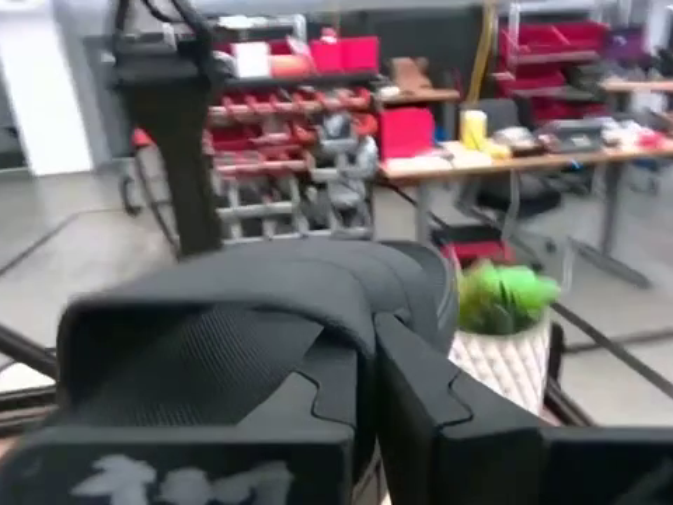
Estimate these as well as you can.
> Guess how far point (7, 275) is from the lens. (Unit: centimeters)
321.0 cm or so.
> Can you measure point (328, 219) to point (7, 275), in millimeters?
roughly 2598 mm
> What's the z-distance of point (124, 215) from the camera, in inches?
It's roughly 178.0 in from the lens.
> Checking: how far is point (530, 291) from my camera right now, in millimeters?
The camera is 497 mm from point (530, 291).
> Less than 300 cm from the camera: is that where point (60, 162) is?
no
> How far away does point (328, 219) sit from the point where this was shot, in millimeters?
Its depth is about 2230 mm.
